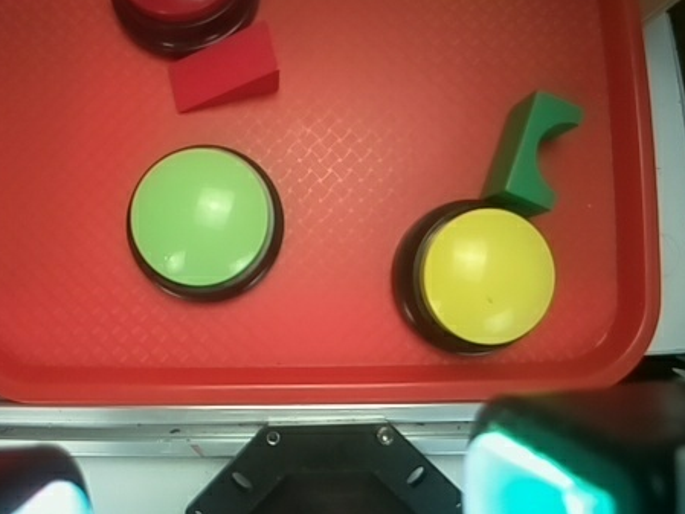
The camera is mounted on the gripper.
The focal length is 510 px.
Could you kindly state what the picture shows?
The picture shows a red tray, viewed from above, carrying red, green and yellow push buttons along with a red block and a green block.
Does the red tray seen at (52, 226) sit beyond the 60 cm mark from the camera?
no
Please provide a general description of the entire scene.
A red tray with a textured surface holds three round, dome-topped buttons with dark bases, coloured red, light green and yellow. A red wedge-shaped block rests beside the red button, and a green block with a curved cut-out lies against the yellow button. Below the tray are a metal rail, a black bracket and parts of what appears to be the gripper, with bright cyan areas at the lower corners.
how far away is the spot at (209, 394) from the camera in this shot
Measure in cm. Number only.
26.3
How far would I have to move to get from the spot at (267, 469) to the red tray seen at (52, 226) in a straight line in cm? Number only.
18.3
